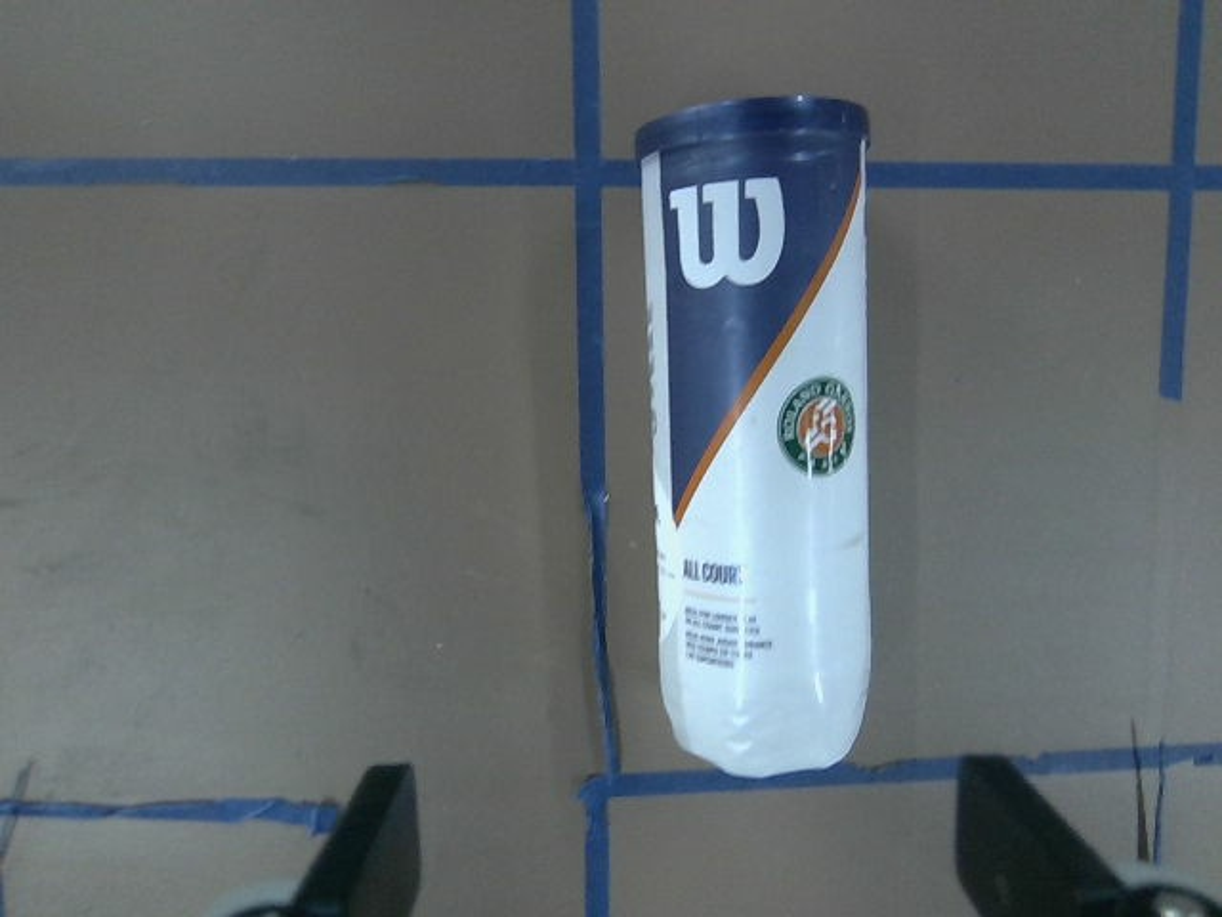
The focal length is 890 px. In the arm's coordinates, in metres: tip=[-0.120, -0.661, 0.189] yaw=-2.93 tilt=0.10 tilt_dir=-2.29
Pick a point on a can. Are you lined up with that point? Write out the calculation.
Can: at (753, 182)
Where the gripper would land: (608, 580)
Offset right in the image: about 0.040 m
Offset up in the image: about 0.135 m
Image right, in the arm's axes = (cos(yaw), sin(yaw)) = (cos(-2.93), sin(-2.93)) = (-0.978, -0.210)
Image up, in the arm's axes = (-sin(yaw), cos(yaw)) = (0.210, -0.978)
Move = offset right * image right + offset up * image up = 0.040 * (-0.978, -0.210) + 0.135 * (0.210, -0.978) = (-0.011, -0.140) m
New position = tip + move = (-0.120, -0.661) + (-0.011, -0.140) = (-0.131, -0.801) m
Distance to move = sqrt((-0.011)^2 + (-0.140)^2) = 0.140 m
Lined up (within 0.02 m)? 0.140 >= 0.02, so no
